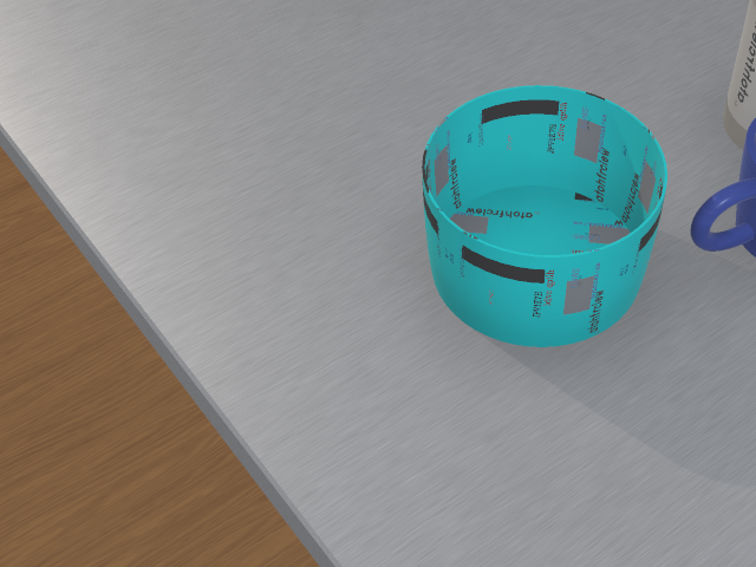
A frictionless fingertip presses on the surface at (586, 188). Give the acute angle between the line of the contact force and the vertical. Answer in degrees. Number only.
84
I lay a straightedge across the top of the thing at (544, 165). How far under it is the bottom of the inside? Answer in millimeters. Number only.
69
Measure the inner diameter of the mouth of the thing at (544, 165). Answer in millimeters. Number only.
116
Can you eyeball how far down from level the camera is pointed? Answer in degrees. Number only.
50
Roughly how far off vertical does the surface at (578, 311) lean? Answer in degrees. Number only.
3
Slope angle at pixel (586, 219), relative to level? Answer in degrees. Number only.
0
